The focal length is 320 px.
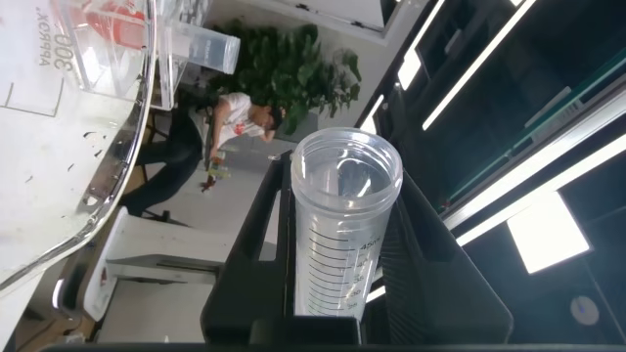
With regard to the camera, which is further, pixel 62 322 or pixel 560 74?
pixel 560 74

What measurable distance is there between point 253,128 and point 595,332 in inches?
111.65

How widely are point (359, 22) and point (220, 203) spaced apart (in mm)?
2320

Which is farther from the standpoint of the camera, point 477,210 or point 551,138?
point 477,210

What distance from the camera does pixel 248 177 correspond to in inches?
151.33

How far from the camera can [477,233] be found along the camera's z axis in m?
2.833

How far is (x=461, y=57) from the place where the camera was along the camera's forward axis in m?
3.536

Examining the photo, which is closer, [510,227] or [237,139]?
[510,227]

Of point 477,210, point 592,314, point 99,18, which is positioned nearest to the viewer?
point 99,18

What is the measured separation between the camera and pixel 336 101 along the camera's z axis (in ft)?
10.752

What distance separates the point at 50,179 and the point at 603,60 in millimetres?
3193

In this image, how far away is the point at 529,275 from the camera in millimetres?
2362

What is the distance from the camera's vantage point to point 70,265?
60.44 inches

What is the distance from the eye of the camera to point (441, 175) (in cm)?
376.5

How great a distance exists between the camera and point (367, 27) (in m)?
2.827

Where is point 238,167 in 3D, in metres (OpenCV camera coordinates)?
(-0.866, -0.143, 3.823)

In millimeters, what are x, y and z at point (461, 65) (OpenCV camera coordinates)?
(1691, -1282, 3530)

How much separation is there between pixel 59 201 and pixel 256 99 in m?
2.700

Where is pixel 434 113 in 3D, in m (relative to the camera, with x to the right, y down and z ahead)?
(1.510, -0.795, 3.835)

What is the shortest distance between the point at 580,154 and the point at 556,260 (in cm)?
70.9

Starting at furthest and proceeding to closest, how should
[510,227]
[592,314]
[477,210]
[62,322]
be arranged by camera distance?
1. [477,210]
2. [510,227]
3. [592,314]
4. [62,322]

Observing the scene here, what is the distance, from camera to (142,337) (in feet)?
8.703

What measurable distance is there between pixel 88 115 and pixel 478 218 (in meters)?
3.045
